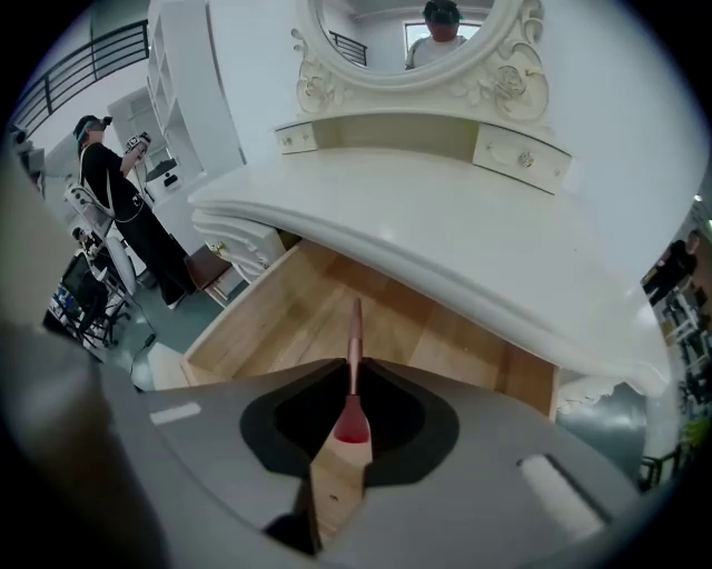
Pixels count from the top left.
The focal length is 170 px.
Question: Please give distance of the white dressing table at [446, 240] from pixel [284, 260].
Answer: 17.9 centimetres

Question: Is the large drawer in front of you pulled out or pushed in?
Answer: The large drawer is pulled out.

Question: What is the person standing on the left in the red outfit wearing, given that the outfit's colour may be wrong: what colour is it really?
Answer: Black

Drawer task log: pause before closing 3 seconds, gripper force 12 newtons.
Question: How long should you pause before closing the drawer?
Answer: You should pause for 3 seconds before closing the drawer.

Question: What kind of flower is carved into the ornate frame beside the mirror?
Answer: Rose

